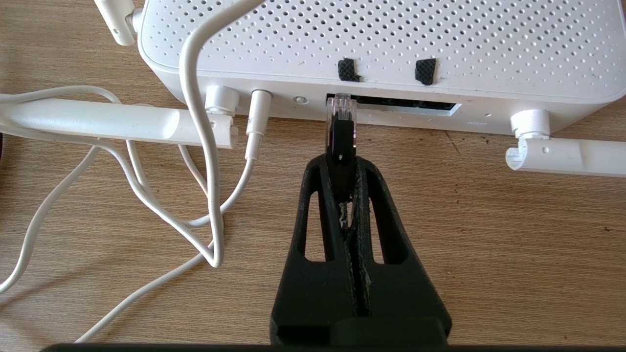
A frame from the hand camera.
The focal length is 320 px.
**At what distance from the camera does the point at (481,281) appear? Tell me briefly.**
Roughly 15.0cm from the viewpoint.

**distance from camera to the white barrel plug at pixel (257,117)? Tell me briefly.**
Its depth is about 14.2cm.

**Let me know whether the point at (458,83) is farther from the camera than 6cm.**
Yes.

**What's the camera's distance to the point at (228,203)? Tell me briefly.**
Roughly 13.9cm from the viewpoint.

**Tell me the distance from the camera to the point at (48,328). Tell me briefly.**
Depth: 14.6cm.

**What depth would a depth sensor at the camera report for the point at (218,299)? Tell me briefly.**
Estimated at 14.9cm.

